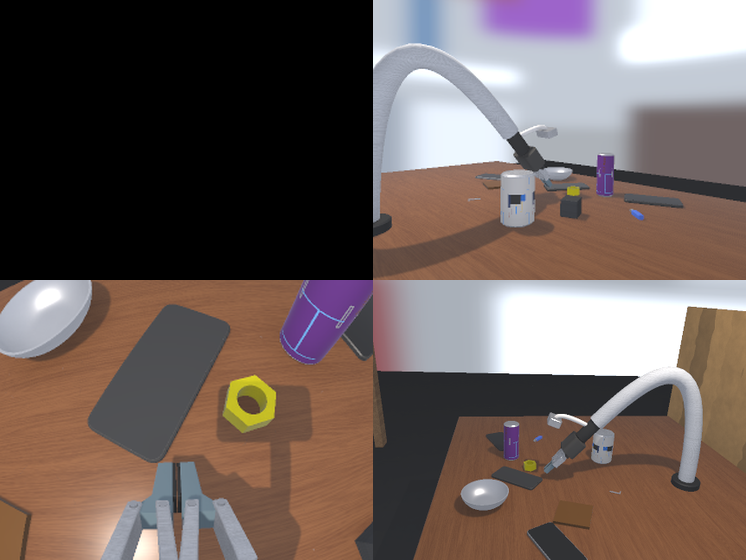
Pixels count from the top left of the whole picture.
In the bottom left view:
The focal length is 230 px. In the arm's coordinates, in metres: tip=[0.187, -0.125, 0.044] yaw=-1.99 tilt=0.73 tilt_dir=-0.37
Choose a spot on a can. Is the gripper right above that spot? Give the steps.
Can: at (333, 290)
Where the gripper would land if lowered vertically: (178, 473)
Gap right in the image ≈ 0.115 m
Gap up in the image ≈ 0.101 m
Image right, in the arm's axes = (cos(yaw), sin(yaw)) = (cos(-1.99), sin(-1.99)) = (-0.407, -0.913)
Image up, in the arm's axes = (-sin(yaw), cos(yaw)) = (0.913, -0.407)
Move = gap right × image right + gap up × image up = 0.115 × (-0.407, -0.913) + 0.101 × (0.913, -0.407) = (0.045, -0.146) m
Target = tip + move = (0.187, -0.125) + (0.045, -0.146) = (0.232, -0.271) m
Length of the move = √(0.045² + (-0.146)²) = 0.153 m
Lined up (within 0.02 m)? 0.153 ≥ 0.02, so no
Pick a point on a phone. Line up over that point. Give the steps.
Phone: at (159, 382)
Where the gripper would land if lowered vertically: (178, 473)
Gap right in the image ≈ -0.013 m
Gap up in the image ≈ 0.075 m
Image right, in the arm's axes = (cos(yaw), sin(yaw)) = (cos(-1.99), sin(-1.99)) = (-0.407, -0.913)
Image up, in the arm's axes = (-sin(yaw), cos(yaw)) = (0.913, -0.407)
Move = gap right × image right + gap up × image up = -0.013 × (-0.407, -0.913) + 0.075 × (0.913, -0.407) = (0.074, -0.019) m
Target = tip + move = (0.187, -0.125) + (0.074, -0.019) = (0.261, -0.144) m
Length of the move = √(0.074² + (-0.019)²) = 0.076 m
Lined up before the move (within 0.02 m)? 0.076 ≥ 0.02, so no
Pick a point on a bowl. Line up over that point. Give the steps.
Bowl: at (44, 314)
Where the gripper would land if lowered vertically: (178, 473)
Gap right in the image ≈ -0.163 m
Gap up in the image ≈ 0.191 m
Image right, in the arm's axes = (cos(yaw), sin(yaw)) = (cos(-1.99), sin(-1.99)) = (-0.407, -0.913)
Image up, in the arm's axes = (-sin(yaw), cos(yaw)) = (0.913, -0.407)
Move = gap right × image right + gap up × image up = -0.163 × (-0.407, -0.913) + 0.191 × (0.913, -0.407) = (0.241, 0.071) m
Target = tip + move = (0.187, -0.125) + (0.241, 0.071) = (0.428, -0.054) m
Length of the move = √(0.241² + 0.071²) = 0.251 m
Lined up before the move (within 0.02 m)? 0.251 ≥ 0.02, so no
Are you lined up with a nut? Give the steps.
Nut: at (256, 393)
Where the gripper would land if lowered vertically: (178, 473)
Gap right in the image ≈ 0.068 m
Gap up in the image ≈ 0.060 m
Image right, in the arm's axes = (cos(yaw), sin(yaw)) = (cos(-1.99), sin(-1.99)) = (-0.407, -0.913)
Image up, in the arm's axes = (-sin(yaw), cos(yaw)) = (0.913, -0.407)
Move = gap right × image right + gap up × image up = 0.068 × (-0.407, -0.913) + 0.060 × (0.913, -0.407) = (0.027, -0.087) m
Target = tip + move = (0.187, -0.125) + (0.027, -0.087) = (0.214, -0.212) m
Length of the move = √(0.027² + (-0.087)²) = 0.091 m
Lined up (within 0.02 m)? 0.091 ≥ 0.02, so no
